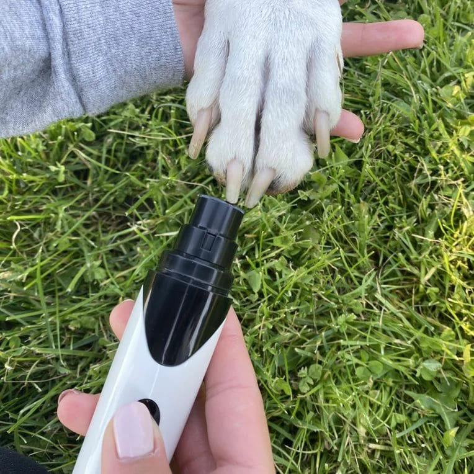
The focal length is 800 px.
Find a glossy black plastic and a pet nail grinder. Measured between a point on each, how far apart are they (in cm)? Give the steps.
Glossy black plastic: at (192, 283), depth: about 27.0 cm
Pet nail grinder: at (172, 329), depth: about 27.3 cm
Difference across the image: about 1.7 cm
Depth difference = 27.3 - 27.0 = 0.3 cm
Total distance = sqrt(difference across the image^2 + depth difference^2) = sqrt(1.7^2 + 0.3^2) = 1.7 cm
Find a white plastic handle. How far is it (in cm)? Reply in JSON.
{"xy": [141, 386], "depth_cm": 27.6}
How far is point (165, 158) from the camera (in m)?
0.40
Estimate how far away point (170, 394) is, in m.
0.28
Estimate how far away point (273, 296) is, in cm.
37.9
